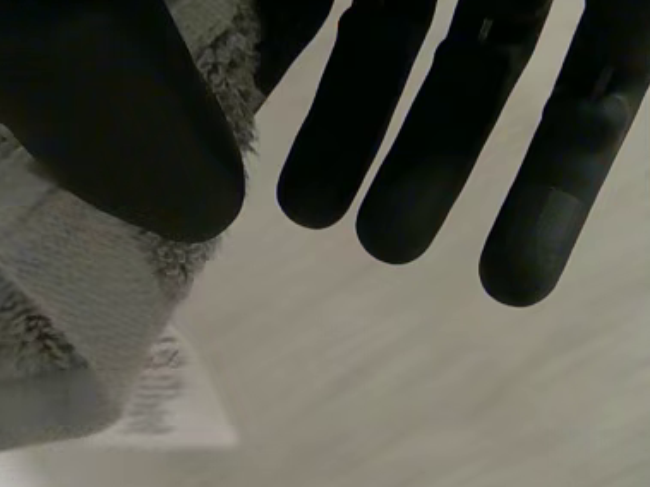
**how far apart the small white label near (175, 390) and pixel (571, 287)
Roughly is fine.**
about 351 millimeters

**From where this photo was taken, how far away is the small white label near (175, 390)? Roughly is fine.**
about 581 millimeters

**Tell me the distance between the camera and pixel (105, 444). Roughly is fine.**
about 583 millimeters

